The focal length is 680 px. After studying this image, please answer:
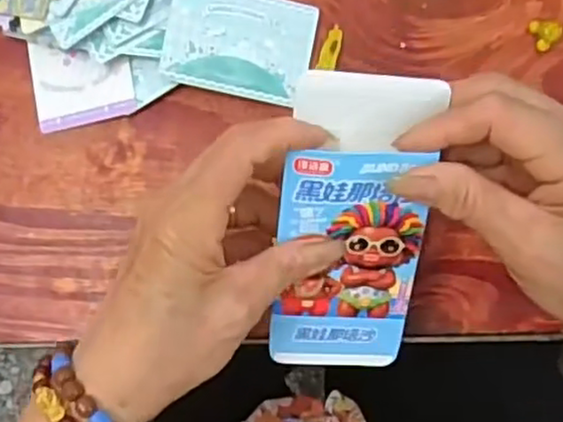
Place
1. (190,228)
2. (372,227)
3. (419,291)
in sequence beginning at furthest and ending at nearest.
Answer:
(419,291) → (372,227) → (190,228)

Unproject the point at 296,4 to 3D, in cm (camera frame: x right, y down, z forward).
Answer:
(0.9, -12.3, 40.6)

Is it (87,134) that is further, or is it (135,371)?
(87,134)

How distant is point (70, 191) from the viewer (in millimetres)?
408

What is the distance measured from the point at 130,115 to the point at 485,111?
222 millimetres

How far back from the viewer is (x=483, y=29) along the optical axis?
0.41 metres

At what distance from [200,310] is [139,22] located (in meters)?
0.20

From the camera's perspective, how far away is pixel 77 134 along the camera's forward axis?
1.351 feet

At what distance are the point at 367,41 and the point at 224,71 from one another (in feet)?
0.29

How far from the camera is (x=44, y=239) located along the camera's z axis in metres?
0.41

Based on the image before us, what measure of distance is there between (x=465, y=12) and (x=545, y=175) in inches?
7.03

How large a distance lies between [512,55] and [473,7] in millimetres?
36

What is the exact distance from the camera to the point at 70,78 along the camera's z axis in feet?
1.36

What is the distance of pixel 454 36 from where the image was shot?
40.9 cm

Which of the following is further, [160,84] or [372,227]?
[160,84]

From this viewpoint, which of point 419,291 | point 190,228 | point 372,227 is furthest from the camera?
point 419,291

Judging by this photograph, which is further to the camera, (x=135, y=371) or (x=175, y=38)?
(x=175, y=38)

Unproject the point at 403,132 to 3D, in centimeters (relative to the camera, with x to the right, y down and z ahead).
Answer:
(5.3, -3.4, 29.8)

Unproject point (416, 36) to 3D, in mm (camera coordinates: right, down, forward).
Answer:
(80, -104, 411)

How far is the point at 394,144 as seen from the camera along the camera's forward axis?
30.0cm

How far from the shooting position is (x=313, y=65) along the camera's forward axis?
1.337ft

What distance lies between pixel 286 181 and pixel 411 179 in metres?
0.05

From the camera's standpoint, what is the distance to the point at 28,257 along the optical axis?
405 millimetres
